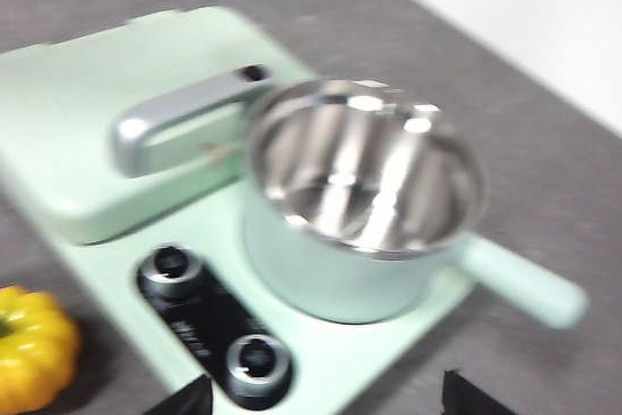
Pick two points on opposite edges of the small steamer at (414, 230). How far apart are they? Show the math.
Real size ≈ 14.3 cm
Edges: (413, 306), (418, 102)
Apparent size = √((418 − 413)² + (306 − 102)²) = 204 px
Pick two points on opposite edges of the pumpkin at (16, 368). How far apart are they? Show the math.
Real size ≈ 7.9 cm
Edges: (16, 286), (16, 414)
Apparent size = 414 − 286 = 128 px
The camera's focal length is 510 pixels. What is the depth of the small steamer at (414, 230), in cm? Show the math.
Distance from the camera = focal length × real size / apparent size = 510 × 14.3 / 204 = 35.8 cm
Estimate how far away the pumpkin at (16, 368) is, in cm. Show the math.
Distance from the camera = focal length × real size / apparent size = 510 × 7.9 / 128 = 31.5 cm
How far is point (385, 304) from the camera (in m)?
0.343
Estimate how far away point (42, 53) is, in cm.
40.2
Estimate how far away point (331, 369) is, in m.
0.334
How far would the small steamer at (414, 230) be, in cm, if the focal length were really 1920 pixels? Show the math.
Distance from the camera = focal length × real size / apparent size = 1920 × 14.3 / 204 = 134.6 cm
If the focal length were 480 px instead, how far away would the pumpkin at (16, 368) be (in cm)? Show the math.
Distance from the camera = focal length × real size / apparent size = 480 × 7.9 / 128 = 29.6 cm
